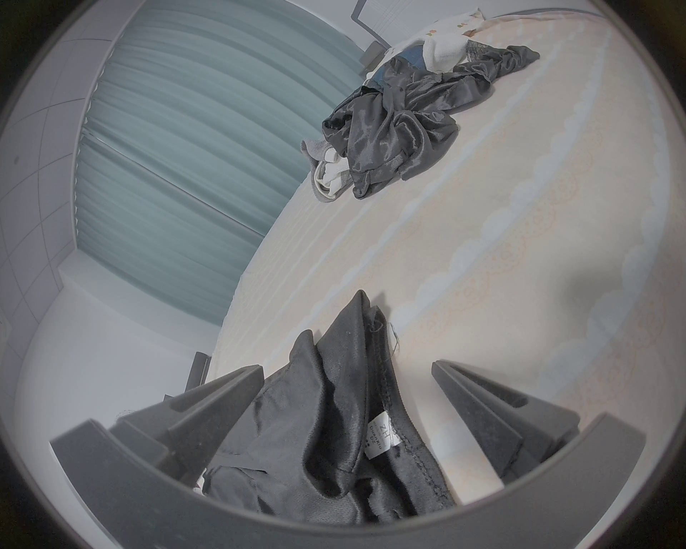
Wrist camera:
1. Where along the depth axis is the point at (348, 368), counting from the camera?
4.5in
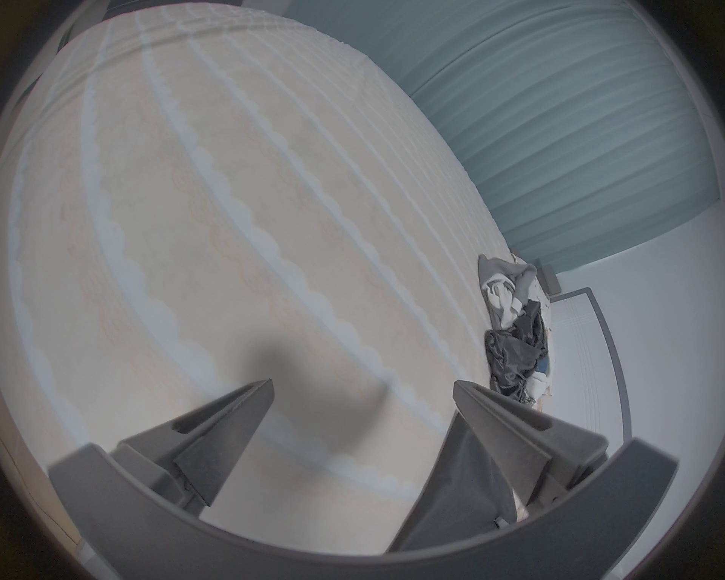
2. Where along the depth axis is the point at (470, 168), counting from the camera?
43.5in
